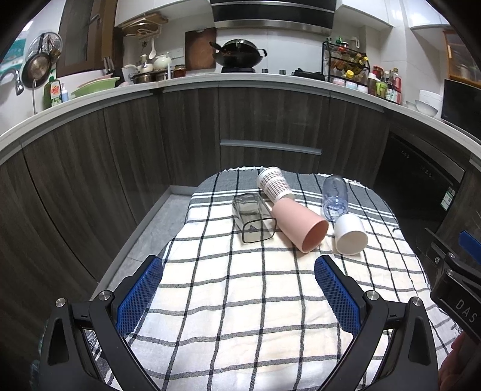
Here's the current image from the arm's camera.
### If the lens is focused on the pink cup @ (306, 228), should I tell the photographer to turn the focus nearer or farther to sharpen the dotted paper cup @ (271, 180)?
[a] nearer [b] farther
[b] farther

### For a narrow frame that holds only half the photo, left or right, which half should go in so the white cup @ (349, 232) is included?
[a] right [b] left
[a] right

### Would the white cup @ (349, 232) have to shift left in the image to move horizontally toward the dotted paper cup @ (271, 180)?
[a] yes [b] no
[a] yes

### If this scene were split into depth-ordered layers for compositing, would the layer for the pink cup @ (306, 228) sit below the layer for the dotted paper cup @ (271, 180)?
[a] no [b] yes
[a] no

